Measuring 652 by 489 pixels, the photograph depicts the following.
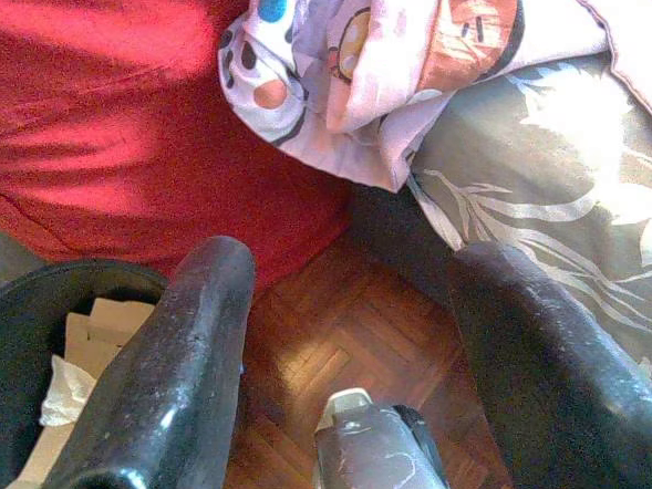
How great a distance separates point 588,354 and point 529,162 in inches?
12.80

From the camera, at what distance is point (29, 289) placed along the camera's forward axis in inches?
17.68

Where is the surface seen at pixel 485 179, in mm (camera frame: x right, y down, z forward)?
(137, -56, 387)

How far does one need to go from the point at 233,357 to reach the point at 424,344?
649mm

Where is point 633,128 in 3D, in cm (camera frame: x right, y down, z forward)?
(22.7, -8.5, 32.7)

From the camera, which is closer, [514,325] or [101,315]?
[514,325]

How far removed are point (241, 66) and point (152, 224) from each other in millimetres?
191

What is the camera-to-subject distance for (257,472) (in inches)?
24.22

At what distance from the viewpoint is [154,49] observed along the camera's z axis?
12.21 inches

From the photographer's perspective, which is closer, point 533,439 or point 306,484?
point 533,439

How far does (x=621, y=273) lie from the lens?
356 millimetres

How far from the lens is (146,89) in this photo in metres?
0.330

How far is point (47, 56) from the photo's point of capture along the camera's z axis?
0.840 feet

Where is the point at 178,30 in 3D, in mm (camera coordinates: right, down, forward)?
(-108, -156, 318)

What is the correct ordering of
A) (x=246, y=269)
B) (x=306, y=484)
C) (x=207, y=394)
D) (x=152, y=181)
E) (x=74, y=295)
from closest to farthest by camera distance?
(x=207, y=394)
(x=246, y=269)
(x=152, y=181)
(x=74, y=295)
(x=306, y=484)

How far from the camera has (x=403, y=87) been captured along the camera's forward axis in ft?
1.024

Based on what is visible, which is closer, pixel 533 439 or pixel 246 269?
pixel 533 439

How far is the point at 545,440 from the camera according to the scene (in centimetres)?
6.7

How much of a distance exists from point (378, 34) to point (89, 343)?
1.490ft

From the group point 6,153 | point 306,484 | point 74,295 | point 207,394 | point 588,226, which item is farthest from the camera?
point 306,484

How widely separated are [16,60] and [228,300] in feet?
0.850

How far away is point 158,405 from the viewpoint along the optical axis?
2.19 inches

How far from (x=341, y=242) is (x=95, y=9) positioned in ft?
1.755
